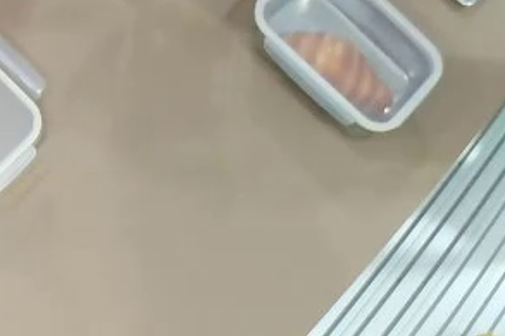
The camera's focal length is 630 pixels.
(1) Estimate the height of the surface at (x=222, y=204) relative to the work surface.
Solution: around 0.0 centimeters
